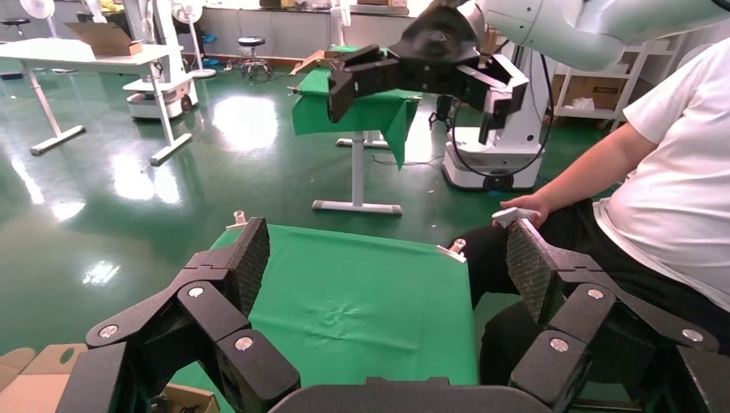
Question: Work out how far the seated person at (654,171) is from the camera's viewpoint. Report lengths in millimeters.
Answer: Estimated at 647 mm.

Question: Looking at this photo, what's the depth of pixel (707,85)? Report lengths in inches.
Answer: About 22.7 in from the camera.

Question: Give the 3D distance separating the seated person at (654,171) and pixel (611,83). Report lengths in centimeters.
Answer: Roughly 319.8 cm.

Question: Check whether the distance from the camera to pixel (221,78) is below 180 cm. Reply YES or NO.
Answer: NO

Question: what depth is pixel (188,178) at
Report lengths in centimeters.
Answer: 243.1 cm, roughly.

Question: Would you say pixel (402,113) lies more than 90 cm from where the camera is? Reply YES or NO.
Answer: YES

